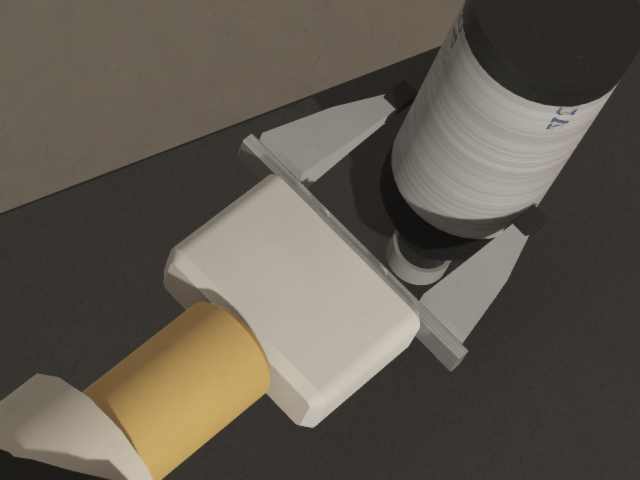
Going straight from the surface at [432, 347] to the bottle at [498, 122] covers 9.7 cm.
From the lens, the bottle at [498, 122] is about 78.0 cm away.
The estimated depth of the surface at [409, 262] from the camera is 92.7 cm.
